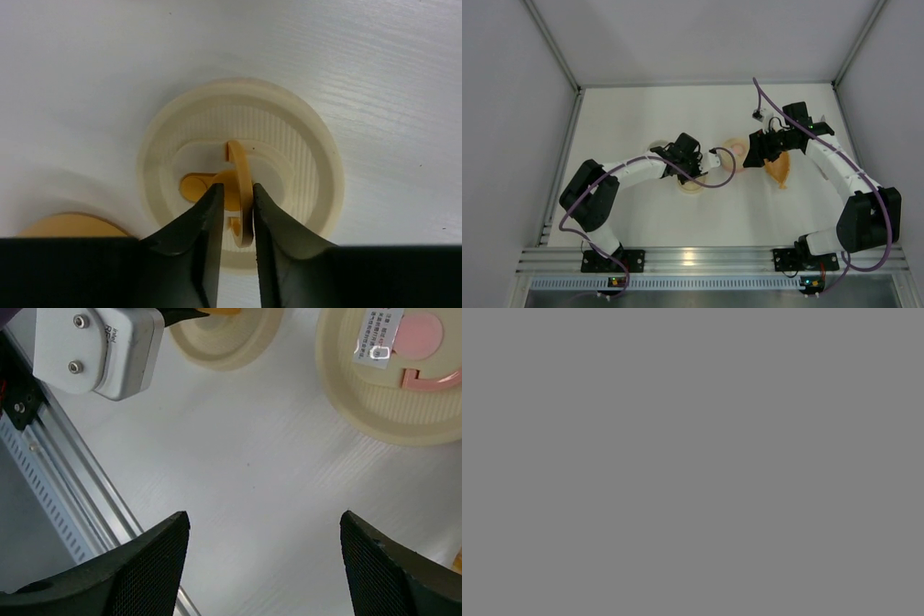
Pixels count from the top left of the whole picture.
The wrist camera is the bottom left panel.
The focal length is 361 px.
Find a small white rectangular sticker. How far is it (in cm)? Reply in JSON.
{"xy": [379, 328], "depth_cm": 19.1}
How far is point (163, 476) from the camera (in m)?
0.37
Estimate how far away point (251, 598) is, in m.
0.34
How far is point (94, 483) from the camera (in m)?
0.43
